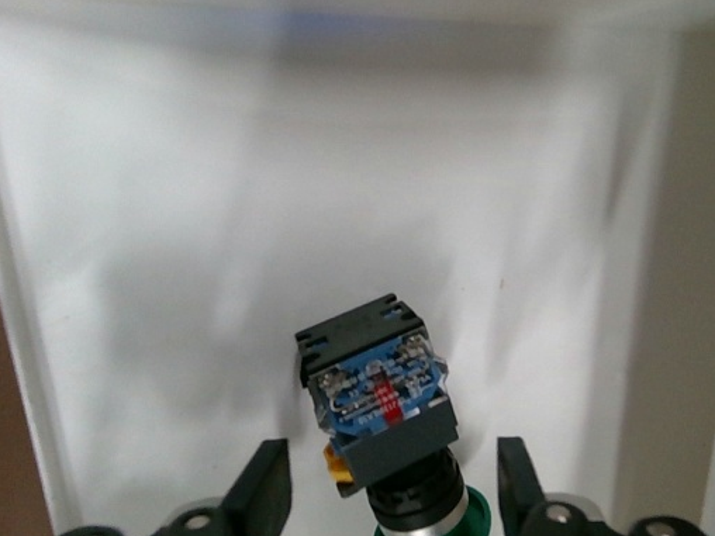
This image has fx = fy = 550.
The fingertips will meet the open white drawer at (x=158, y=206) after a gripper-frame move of 6 cm left, 8 cm up and 1 cm back.
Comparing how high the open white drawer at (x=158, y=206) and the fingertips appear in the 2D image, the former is higher.
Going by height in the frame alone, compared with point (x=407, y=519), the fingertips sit higher.
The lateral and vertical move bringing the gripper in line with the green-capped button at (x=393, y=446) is 0 cm right and 1 cm up.
